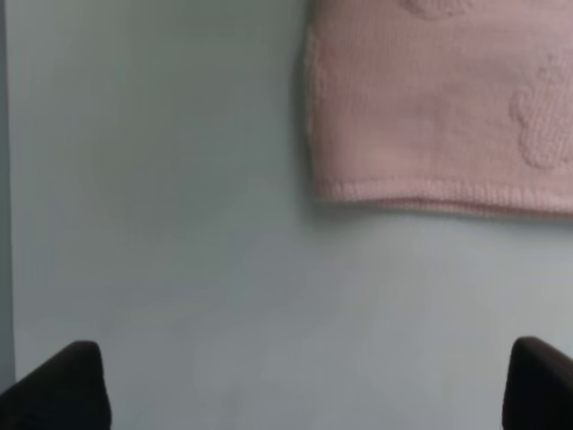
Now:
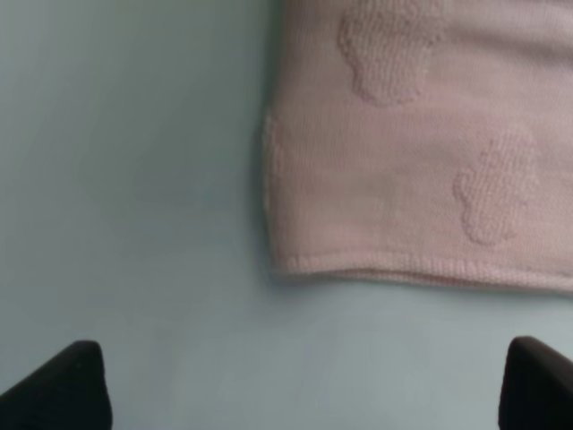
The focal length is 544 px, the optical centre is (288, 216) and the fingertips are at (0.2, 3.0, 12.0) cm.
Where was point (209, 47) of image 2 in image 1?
out of view
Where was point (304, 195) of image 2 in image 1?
[349, 117]
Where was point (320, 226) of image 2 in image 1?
[366, 150]
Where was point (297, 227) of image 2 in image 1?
[342, 151]
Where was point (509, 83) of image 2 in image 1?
out of view
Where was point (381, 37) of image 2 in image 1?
out of view
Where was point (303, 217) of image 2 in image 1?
[348, 140]
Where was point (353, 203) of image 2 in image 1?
[401, 126]
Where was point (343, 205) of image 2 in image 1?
[390, 128]
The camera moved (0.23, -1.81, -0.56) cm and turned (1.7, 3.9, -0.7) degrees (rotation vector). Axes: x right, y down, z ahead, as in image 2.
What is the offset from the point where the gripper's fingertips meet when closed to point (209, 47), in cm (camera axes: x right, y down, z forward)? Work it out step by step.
Same point in image 1: out of view, so can't triangulate
Depth ~ 17.3 cm
Right of the camera = (x - centre x) * depth / focal length = (209 - 288) * 17.3 / 544 = -2.5 cm
Down from the camera = (y - centre y) * depth / focal length = (47 - 216) * 17.3 / 544 = -5.4 cm
Offset = (right, down, depth) - fingertips = (-2.5, -5.4, 17.3) - (0.2, 3.0, 12.0) = (-2.7, -8.4, 5.3) cm
Would the fingertips close on that exact spot? no
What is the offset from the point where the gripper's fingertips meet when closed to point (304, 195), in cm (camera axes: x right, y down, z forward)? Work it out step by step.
Same point in image 1: (349, 117)
Lens distortion: small
Corrected for the turn = (349, 117) rotated by (-1.7, -3.9, 0.7) degrees = (313, 135)
Parallax in y = 135 - 195 = -60 px
Pixels from centre = 135 - 216 = -81 px
Depth = (focal length * move down - pixels from centre * move ahead) / parallax = (544 * (-1.81) - (-81) * (-0.56)) / (-60) = (-984.64 - 45.36) / (-60) = -1030 / (-60) = 17.2 cm
Right of the camera = (x - centre x) * depth / focal length = (304 - 288) * 17.2 / 544 = 0.5 cm
Down from the camera = (y - centre y) * depth / focal length = (195 - 216) * 17.2 / 544 = -0.7 cm
Offset = (right, down, depth) - fingertips = (0.5, -0.7, 17.2) - (0.2, 3.0, 12.0) = (0.3, -3.7, 5.2) cm
Would the fingertips close on that exact spot? no
